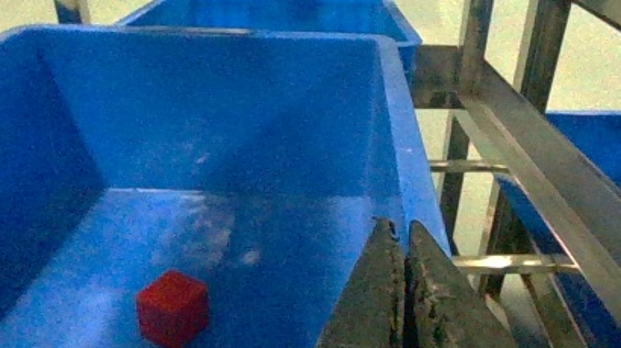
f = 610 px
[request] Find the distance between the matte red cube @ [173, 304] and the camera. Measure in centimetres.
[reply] Roughly 40.9 cm.
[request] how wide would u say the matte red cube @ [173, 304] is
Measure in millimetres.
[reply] Roughly 53 mm.
